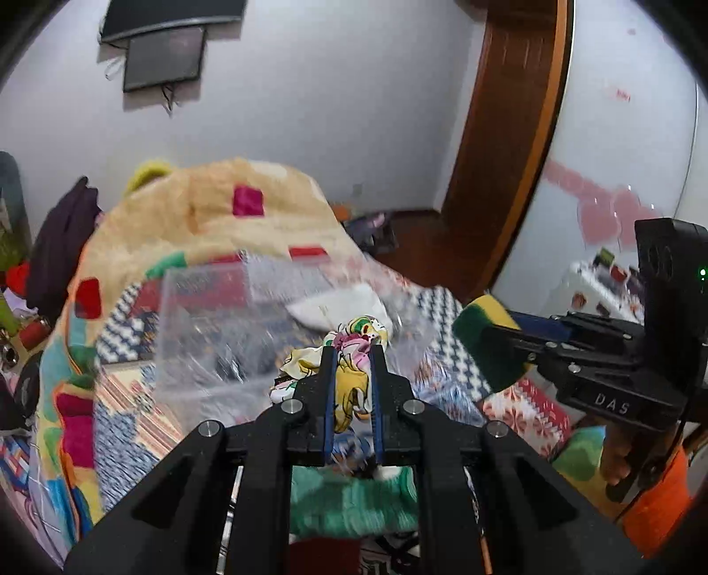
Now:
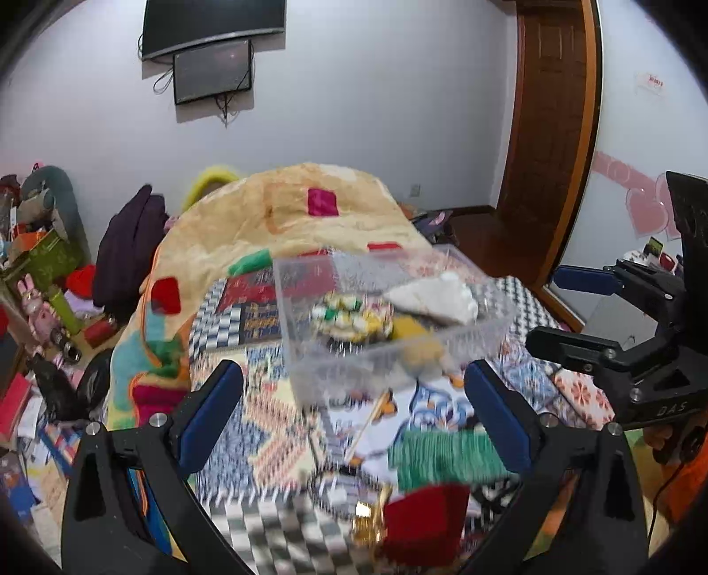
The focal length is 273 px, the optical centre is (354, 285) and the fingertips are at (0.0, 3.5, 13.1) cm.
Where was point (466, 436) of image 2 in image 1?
[358, 486]
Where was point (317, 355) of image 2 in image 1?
[204, 378]
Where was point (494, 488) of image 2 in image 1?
[398, 536]
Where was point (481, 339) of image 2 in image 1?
[395, 361]
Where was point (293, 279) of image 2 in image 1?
[202, 287]
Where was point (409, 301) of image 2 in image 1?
[314, 316]
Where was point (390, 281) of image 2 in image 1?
[305, 289]
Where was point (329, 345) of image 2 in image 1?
[216, 369]
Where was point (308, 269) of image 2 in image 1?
[219, 276]
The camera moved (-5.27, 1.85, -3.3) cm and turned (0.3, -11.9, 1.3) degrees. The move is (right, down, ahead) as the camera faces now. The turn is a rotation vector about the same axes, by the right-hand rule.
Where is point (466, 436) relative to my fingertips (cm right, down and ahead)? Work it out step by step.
Match in image 1: (358, 486)
Lens distortion: too large to triangulate
Depth ≈ 18.2 cm
Right of the camera ≈ 9.0 cm
Down from the camera ≈ 12.2 cm
Offset = (right, down, depth) − fingertips = (9.0, 12.2, 18.2) − (0.0, 3.5, 13.1) = (9.0, 8.7, 5.1) cm
Would the fingertips close on that exact spot? no
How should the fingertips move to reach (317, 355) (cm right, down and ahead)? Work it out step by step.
Match in image 1: (204, 378)
Lens distortion: too large to triangulate
Depth ≈ 26.8 cm
Right of the camera ≈ -3.8 cm
Down from the camera ≈ 7.1 cm
Offset = (right, down, depth) − fingertips = (-3.8, 7.1, 26.8) − (0.0, 3.5, 13.1) = (-3.8, 3.6, 13.7) cm
Would the fingertips close on that exact spot? no
